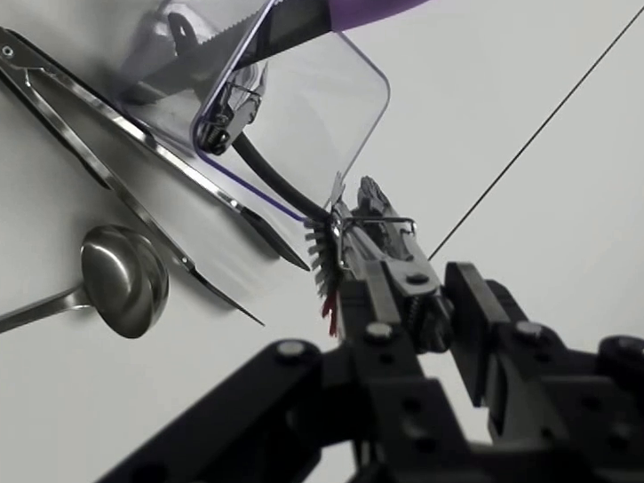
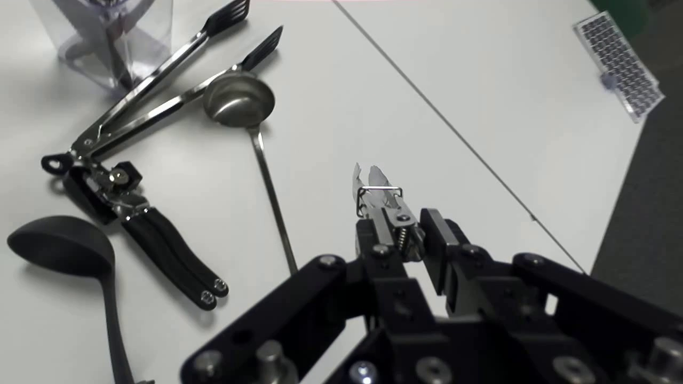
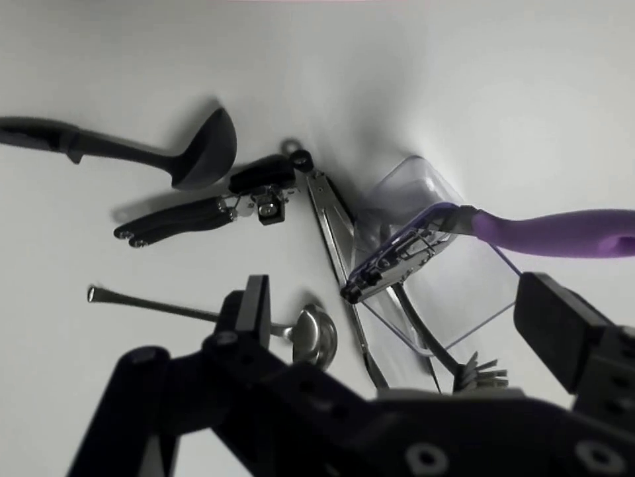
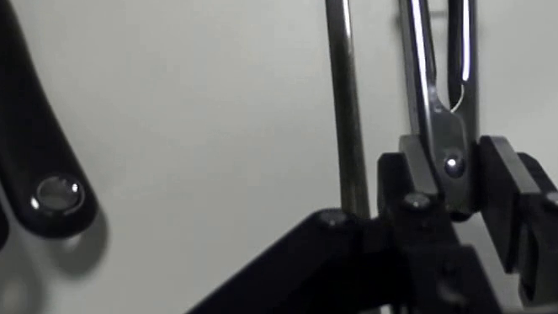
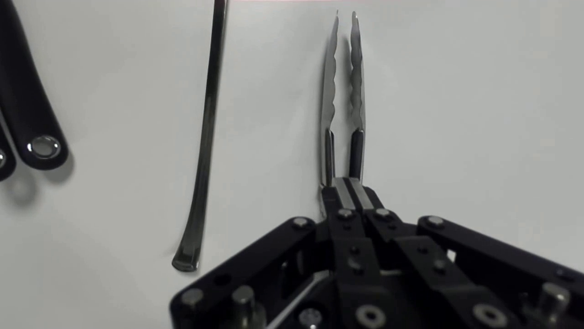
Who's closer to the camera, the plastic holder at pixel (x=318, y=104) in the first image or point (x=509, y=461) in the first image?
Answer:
point (x=509, y=461) in the first image
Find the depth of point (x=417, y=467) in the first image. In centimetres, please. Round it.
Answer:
8
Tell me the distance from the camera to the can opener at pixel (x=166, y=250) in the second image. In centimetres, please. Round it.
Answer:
39
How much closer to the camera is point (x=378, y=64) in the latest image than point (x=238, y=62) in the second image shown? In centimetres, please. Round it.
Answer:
29
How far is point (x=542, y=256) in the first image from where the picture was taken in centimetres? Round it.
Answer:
83
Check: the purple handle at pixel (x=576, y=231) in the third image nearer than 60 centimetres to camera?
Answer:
yes
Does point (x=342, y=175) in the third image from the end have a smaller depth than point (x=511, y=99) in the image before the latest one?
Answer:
no
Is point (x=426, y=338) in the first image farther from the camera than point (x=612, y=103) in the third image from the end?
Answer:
no
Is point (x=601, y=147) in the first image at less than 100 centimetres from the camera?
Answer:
yes
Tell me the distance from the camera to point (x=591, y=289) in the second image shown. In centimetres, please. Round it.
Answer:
11
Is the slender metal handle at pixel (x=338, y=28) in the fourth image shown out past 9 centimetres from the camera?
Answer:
yes
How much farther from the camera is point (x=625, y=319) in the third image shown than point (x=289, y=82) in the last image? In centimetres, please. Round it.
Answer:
31
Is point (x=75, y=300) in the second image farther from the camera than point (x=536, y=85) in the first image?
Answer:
no
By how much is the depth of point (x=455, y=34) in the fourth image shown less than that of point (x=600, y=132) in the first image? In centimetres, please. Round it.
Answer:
64
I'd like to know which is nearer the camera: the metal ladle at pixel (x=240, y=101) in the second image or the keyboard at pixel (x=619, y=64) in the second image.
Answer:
metal ladle
